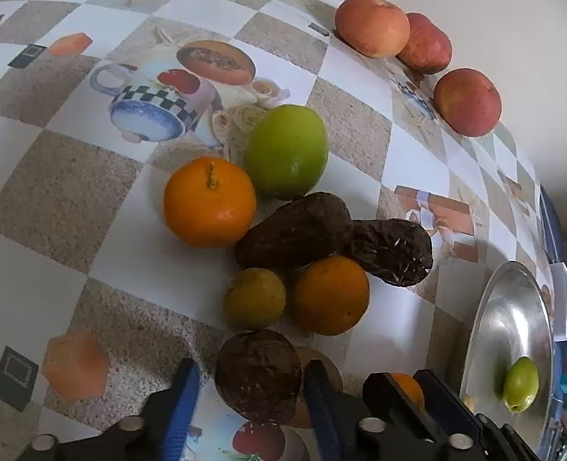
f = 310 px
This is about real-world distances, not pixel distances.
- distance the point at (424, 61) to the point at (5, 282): 40 cm
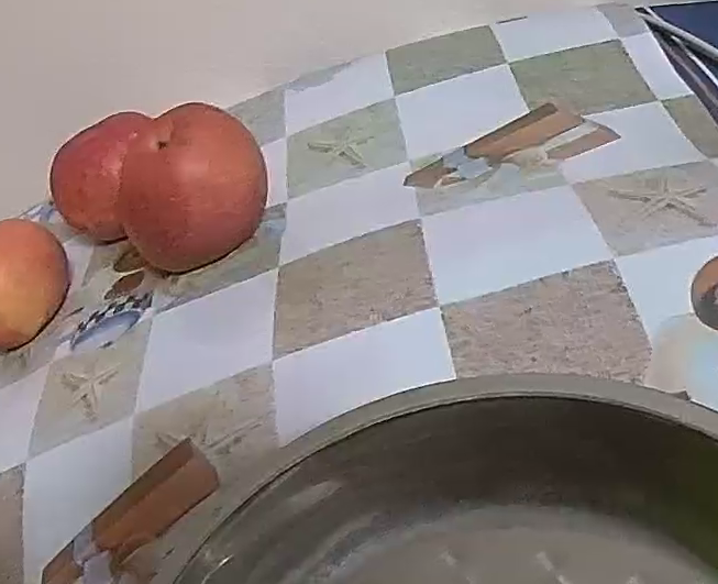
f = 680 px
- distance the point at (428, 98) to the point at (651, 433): 26 cm
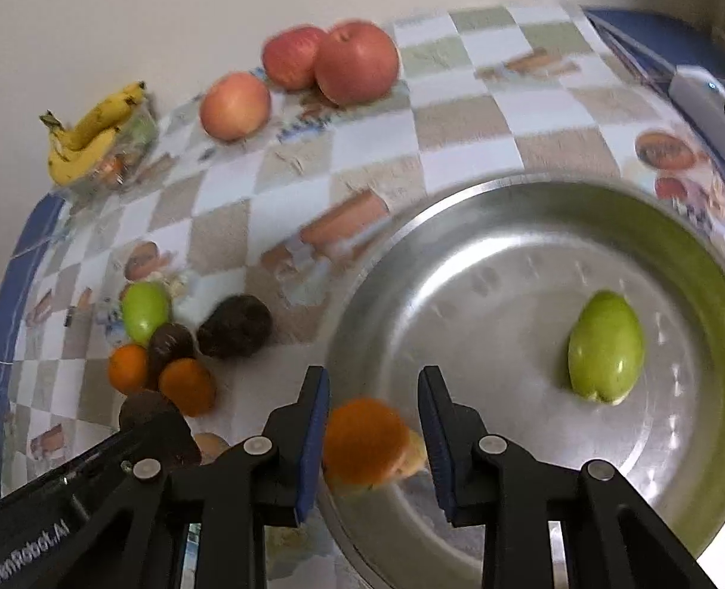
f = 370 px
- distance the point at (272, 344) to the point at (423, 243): 11 cm
